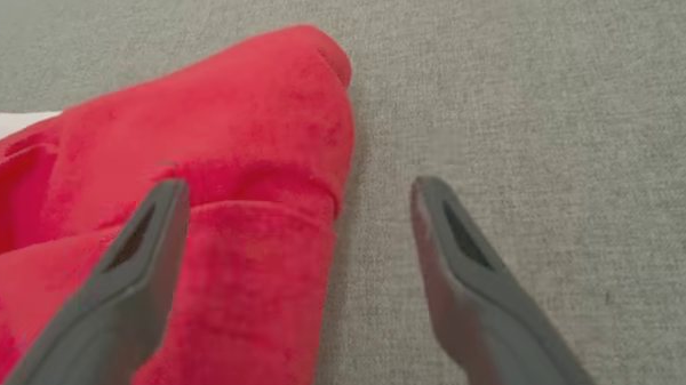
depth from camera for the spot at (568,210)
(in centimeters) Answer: 14.9
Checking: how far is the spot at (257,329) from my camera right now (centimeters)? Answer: 12.4
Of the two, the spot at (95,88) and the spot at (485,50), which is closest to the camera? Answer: spot at (485,50)
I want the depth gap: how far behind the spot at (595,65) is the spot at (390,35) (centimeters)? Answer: 2.9
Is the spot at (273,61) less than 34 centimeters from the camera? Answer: Yep
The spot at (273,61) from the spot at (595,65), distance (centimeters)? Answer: 9.8
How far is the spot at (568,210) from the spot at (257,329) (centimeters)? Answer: 8.5
